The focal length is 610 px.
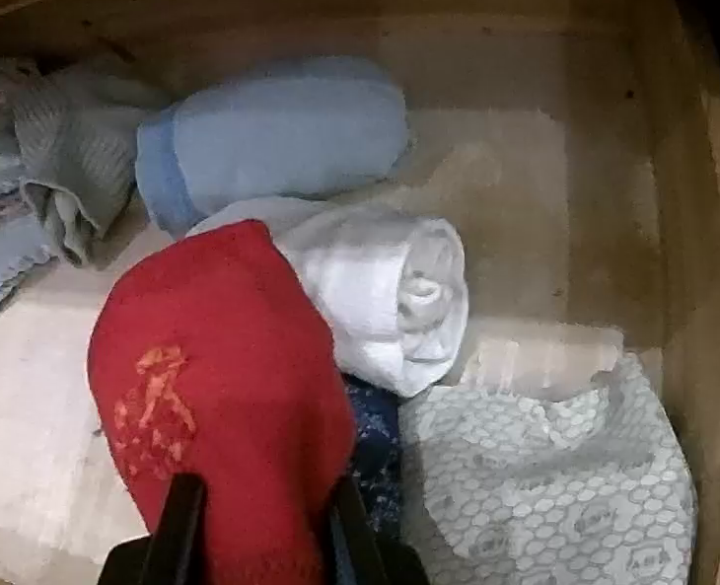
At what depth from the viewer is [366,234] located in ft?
0.584

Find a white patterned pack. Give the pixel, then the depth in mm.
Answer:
[548,507], 147 mm

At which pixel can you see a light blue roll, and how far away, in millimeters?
[272, 132], 214 millimeters

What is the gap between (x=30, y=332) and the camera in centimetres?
25.4

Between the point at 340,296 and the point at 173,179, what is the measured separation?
0.299ft

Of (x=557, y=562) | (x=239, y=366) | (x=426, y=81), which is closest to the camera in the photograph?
(x=239, y=366)

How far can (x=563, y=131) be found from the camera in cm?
23.4

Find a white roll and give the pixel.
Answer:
[400,280]

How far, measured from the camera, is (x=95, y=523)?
0.215 m

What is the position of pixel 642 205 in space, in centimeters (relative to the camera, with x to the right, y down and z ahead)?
(11.1, -3.4, 21.6)

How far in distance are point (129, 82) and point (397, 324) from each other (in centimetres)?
17.8

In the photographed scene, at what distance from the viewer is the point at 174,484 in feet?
0.325

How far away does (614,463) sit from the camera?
151 millimetres

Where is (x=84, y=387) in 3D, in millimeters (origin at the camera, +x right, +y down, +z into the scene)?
(-118, 40, 238)

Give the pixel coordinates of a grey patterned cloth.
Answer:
(16, 162)

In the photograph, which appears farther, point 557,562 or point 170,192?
point 170,192

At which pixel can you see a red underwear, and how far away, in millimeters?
[213, 379], 111 millimeters

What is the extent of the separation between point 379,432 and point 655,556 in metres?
0.088

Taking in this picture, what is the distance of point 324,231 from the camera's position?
184mm

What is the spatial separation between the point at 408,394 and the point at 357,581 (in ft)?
0.343

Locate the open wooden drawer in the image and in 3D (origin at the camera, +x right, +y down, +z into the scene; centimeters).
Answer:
(716, 241), at (9.9, -1.5, 14.6)

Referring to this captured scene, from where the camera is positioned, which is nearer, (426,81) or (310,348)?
(310,348)

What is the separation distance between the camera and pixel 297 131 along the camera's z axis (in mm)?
214
